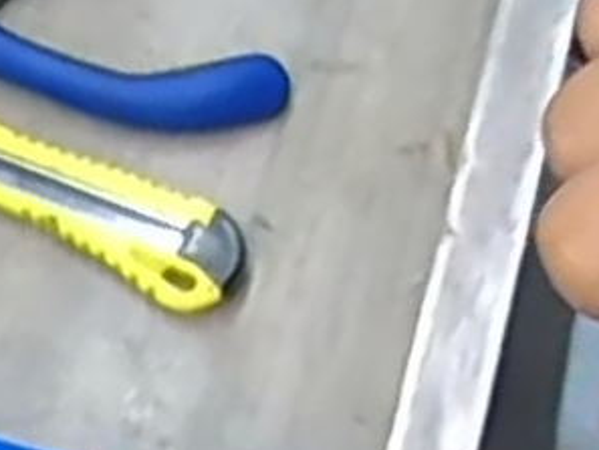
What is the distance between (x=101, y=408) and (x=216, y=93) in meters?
0.08

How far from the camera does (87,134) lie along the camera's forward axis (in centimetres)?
36.5

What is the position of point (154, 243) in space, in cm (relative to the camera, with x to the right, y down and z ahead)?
(-3.3, 0.4, 34.7)

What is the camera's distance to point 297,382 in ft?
1.14

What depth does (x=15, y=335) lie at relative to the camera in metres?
0.35

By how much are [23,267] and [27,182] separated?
0.065ft

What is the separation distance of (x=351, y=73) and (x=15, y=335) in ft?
0.34

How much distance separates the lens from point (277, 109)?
367 mm

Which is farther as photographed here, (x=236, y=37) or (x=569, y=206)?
(x=236, y=37)

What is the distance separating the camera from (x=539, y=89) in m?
0.37

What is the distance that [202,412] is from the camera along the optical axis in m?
0.34

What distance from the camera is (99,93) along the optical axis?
0.36 meters

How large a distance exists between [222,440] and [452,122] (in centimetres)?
9.4

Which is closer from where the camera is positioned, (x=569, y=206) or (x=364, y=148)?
(x=569, y=206)

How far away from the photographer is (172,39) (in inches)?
14.81

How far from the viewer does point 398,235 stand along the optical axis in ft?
1.19

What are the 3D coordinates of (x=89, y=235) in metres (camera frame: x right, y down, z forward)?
(-0.048, 0.002, 0.349)

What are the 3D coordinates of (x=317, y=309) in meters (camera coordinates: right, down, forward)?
(0.004, 0.019, 0.355)

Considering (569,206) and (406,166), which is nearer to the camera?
(569,206)
